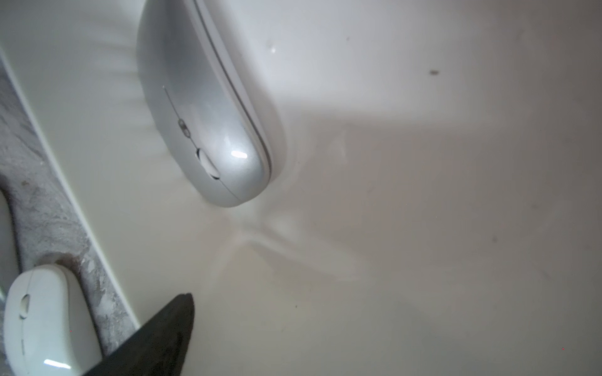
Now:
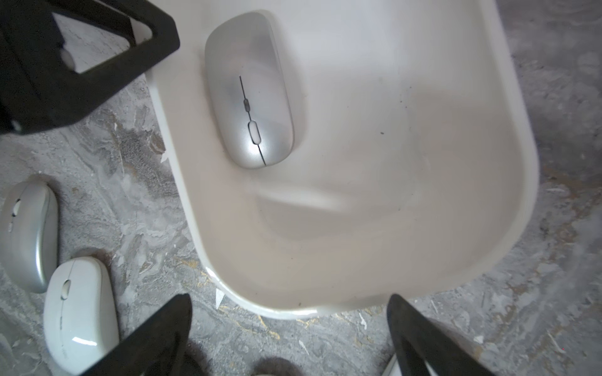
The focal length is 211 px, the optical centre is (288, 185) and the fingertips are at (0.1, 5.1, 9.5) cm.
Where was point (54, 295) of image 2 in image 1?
[13, 313]
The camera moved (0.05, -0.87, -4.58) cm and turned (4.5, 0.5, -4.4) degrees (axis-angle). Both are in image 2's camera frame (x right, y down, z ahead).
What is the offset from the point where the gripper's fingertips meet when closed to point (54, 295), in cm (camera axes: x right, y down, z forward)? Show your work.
Match in image 1: (13, 313)
Lens distortion: small
With the camera's turn undone = (13, 313) rotated by (-4.5, -0.5, 4.4) degrees = (-16, 315)
Disparity in x = -16 - 54 = -70 px
Pixels from centre = -16 - 288 = -304 px
Depth = (focal length * move right - pixels from centre * move ahead) / disparity = (211 * 0.05 - (-304) * (-4.58)) / (-70) = (10.55 - 1392.32) / (-70) = -1381.77 / (-70) = 19.7 cm
Right of the camera ≈ -21.9 cm
Down from the camera ≈ 9.7 cm
From the fingertips = (right, down, depth) - fingertips = (-21.9, 9.7, 19.7) - (0.1, 5.1, 9.5) = (-22.0, 4.6, 10.2) cm
Between the fingers? no
